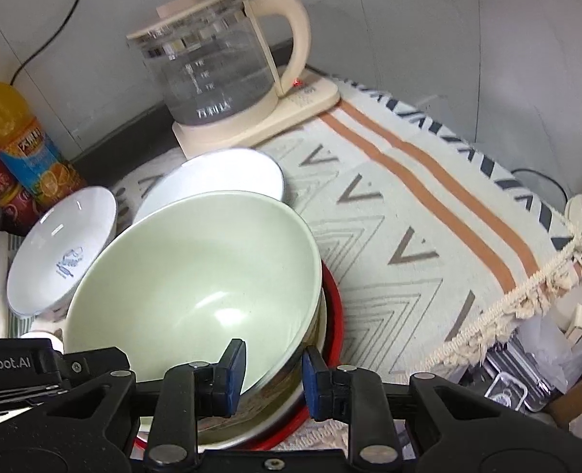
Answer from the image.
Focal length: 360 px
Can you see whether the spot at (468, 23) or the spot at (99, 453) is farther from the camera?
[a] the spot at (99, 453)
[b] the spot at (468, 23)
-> b
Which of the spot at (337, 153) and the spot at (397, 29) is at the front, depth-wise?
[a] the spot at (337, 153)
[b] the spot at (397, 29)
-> a
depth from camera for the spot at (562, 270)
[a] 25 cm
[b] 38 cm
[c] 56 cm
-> a
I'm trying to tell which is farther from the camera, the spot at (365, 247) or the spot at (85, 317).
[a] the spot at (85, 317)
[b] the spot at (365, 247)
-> b
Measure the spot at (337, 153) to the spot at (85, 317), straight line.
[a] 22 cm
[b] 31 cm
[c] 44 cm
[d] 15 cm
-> b
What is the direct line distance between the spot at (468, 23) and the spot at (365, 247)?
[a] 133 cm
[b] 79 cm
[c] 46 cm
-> b
